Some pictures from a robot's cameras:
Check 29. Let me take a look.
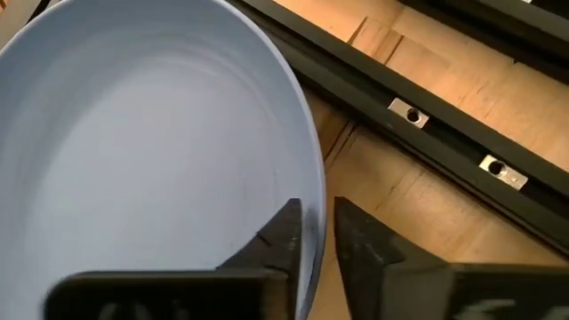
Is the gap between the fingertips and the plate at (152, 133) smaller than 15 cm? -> yes
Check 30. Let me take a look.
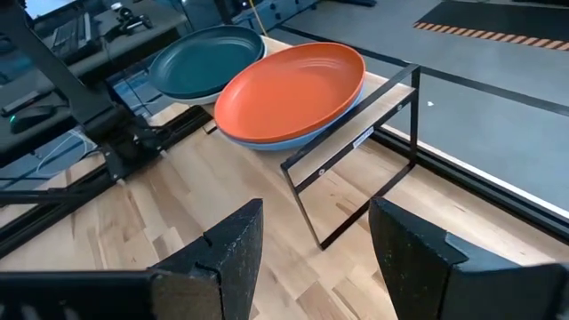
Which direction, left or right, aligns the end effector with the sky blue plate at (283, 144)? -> left
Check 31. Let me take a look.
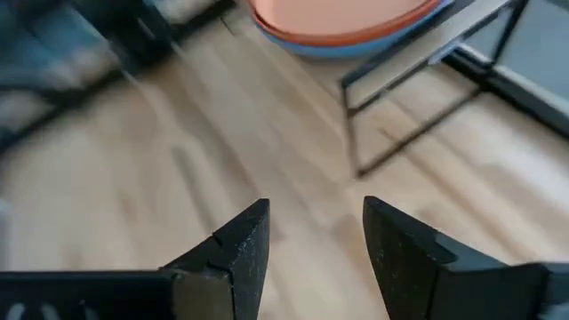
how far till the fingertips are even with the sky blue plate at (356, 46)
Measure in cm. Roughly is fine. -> 14 cm
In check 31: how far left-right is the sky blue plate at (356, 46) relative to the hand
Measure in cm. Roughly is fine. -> 4 cm to the right
